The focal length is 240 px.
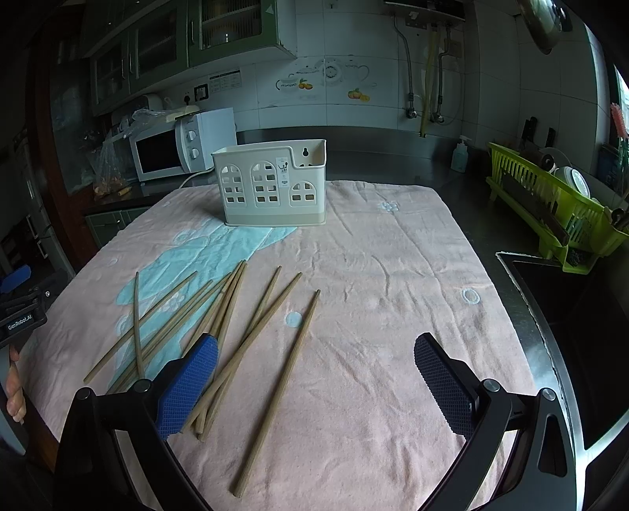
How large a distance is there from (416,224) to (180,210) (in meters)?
0.54

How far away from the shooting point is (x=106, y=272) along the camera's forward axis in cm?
34.1

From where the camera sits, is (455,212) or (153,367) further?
(455,212)

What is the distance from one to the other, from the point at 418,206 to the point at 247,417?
0.49 metres

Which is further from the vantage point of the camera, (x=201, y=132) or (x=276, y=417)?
(x=201, y=132)

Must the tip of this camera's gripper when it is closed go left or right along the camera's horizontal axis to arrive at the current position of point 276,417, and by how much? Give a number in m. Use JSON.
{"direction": "left", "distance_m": 0.033}

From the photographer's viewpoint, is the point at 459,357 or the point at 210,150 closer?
the point at 459,357

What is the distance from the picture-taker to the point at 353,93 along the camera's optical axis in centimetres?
87.5

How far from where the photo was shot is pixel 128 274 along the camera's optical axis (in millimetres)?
334

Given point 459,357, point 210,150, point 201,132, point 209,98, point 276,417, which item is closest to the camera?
point 276,417

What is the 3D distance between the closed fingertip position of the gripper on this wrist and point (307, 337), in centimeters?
12.0

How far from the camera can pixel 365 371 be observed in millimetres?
208

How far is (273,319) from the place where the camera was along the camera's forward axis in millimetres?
264

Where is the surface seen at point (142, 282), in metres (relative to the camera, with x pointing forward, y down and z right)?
(0.318, 0.023, -0.275)

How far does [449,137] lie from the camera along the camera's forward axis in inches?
35.12

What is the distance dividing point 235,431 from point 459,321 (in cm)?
26.1

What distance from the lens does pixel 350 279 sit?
309 millimetres

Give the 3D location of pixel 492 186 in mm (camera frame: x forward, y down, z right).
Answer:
(574, -254, 559)

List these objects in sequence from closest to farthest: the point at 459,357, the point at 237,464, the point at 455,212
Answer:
1. the point at 237,464
2. the point at 459,357
3. the point at 455,212

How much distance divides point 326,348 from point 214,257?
0.23 m

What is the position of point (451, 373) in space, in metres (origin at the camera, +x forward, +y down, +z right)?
(0.072, 0.039, 0.050)

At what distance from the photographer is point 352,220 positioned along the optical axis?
433 millimetres

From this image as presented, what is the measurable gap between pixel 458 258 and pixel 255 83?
114.1 centimetres

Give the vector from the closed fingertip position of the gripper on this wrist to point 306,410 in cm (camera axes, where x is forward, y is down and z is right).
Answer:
(5.2, 8.6, -0.7)

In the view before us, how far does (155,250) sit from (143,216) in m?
0.24

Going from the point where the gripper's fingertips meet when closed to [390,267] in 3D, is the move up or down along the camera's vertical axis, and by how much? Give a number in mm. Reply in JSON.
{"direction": "up", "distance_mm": 37}

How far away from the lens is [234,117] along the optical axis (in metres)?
1.00
